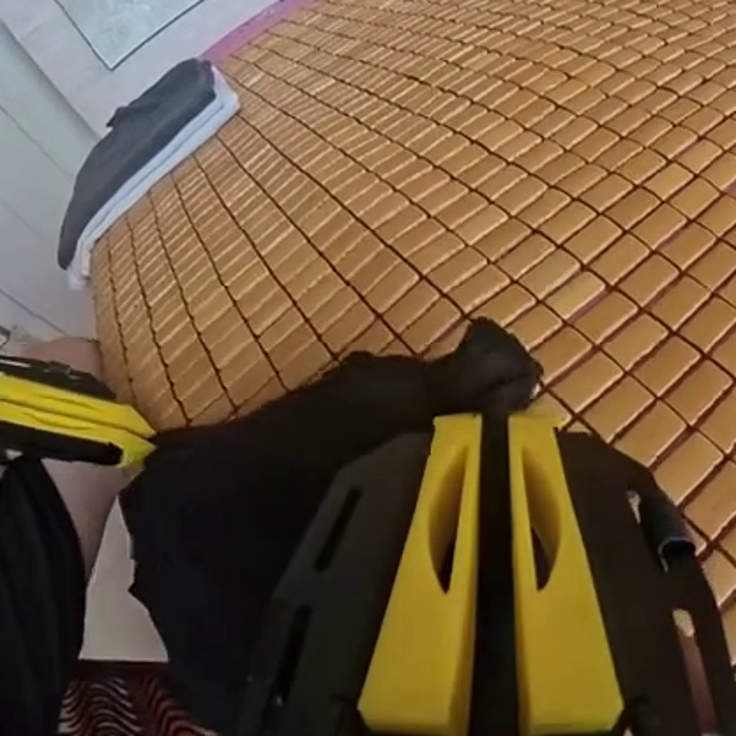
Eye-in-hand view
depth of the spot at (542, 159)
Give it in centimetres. 33.0
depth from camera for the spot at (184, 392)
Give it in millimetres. 369
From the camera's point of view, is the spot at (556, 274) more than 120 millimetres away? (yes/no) Yes
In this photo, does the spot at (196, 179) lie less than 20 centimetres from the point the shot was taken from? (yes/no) No
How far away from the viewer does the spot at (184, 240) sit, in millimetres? 487
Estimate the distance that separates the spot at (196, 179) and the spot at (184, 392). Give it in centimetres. 30.8
